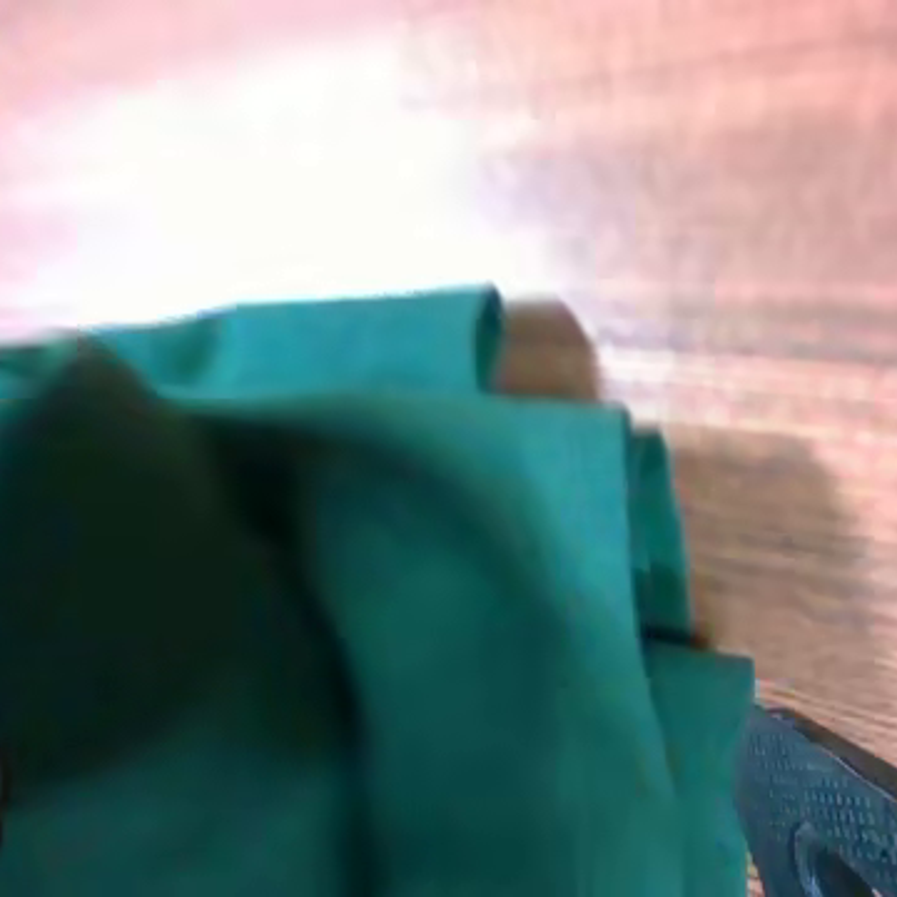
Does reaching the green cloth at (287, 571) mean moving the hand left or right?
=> That's left.
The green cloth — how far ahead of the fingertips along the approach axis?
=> About 10.3 centimetres along the axis.
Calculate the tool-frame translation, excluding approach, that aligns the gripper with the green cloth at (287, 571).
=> Move the gripper 2.6 centimetres left and 4.4 centimetres down.
